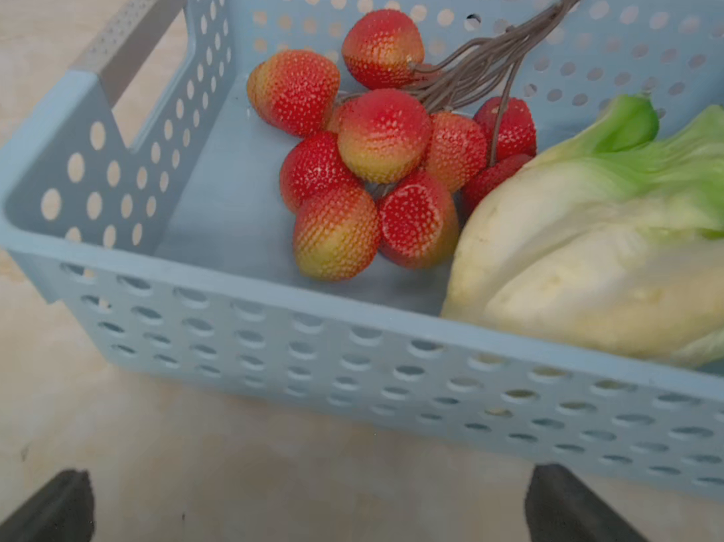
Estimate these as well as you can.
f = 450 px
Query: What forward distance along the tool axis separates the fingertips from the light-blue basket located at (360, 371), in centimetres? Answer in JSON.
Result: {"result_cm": 2.8}
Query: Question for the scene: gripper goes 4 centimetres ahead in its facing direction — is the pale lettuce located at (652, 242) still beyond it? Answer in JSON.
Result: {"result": true}
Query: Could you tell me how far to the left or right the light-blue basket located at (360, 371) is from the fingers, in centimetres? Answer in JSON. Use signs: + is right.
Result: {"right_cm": 1.4}
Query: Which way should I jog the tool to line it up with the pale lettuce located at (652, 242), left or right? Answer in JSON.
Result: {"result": "right"}
